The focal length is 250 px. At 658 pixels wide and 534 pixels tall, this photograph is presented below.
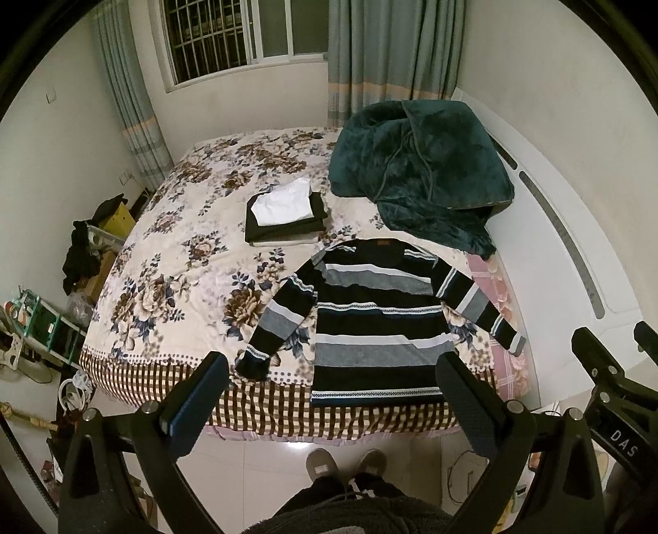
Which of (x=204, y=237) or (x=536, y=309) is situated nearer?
(x=536, y=309)

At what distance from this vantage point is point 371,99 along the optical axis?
1.48m

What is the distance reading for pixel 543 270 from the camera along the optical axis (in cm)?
73.0

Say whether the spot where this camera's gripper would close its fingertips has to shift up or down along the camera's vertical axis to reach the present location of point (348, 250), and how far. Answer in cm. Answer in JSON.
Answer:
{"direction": "up", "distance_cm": 16.7}

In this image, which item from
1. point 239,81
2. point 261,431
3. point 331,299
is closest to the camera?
point 261,431

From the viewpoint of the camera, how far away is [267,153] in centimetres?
138.8

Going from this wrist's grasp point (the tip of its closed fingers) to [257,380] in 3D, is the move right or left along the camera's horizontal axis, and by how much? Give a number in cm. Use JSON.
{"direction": "left", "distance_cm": 21.5}

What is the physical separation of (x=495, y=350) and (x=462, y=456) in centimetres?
48.7

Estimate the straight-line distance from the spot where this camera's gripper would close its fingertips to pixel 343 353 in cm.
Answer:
65.6

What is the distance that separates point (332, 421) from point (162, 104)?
2.63 m

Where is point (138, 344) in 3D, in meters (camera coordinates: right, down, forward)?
(-0.735, 0.229, 0.768)

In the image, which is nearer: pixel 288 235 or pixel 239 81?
pixel 288 235

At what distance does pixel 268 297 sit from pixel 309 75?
5.474 ft

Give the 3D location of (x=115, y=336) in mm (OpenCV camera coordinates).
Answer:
(-893, 217, 779)

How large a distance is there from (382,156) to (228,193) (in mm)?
812

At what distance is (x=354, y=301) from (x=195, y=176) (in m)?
1.28

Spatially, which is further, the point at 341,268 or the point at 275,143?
the point at 275,143

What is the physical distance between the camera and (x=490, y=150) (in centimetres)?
87.6

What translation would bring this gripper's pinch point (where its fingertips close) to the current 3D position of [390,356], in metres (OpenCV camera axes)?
(0.193, 0.187, 0.619)

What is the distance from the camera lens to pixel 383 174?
110.5 centimetres

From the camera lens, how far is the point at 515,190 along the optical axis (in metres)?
0.86

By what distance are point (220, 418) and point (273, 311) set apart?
0.40m

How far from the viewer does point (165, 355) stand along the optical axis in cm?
75.2

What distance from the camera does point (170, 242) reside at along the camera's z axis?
1.05 metres

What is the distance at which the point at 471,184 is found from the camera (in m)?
0.93

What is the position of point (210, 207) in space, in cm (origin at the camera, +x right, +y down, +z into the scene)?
(-59.5, -39.5, 115.4)

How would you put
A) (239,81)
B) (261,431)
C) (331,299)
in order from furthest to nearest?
(239,81)
(331,299)
(261,431)
